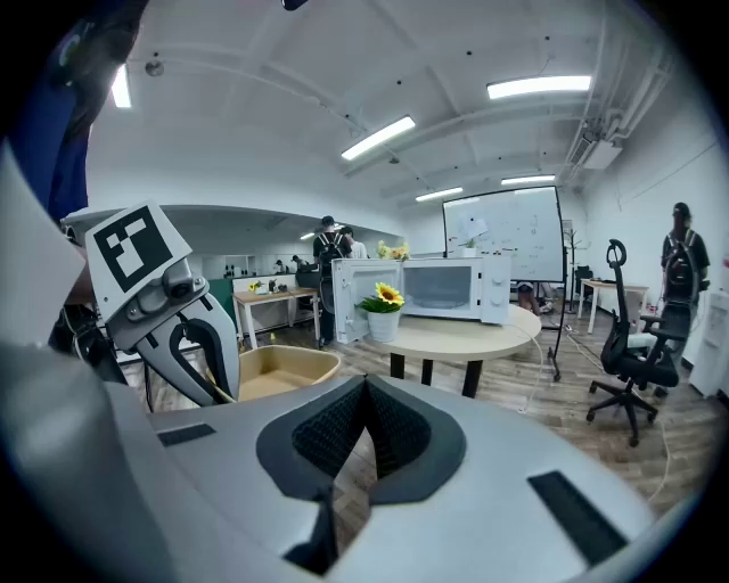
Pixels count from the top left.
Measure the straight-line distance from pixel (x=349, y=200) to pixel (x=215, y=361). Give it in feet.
14.3 feet
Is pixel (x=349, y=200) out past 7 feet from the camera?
yes
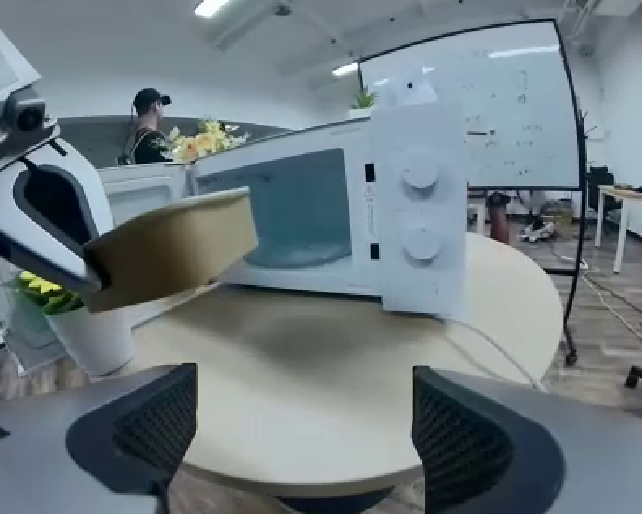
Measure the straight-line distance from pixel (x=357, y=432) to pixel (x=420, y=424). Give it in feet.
0.4 feet
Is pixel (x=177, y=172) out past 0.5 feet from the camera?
yes
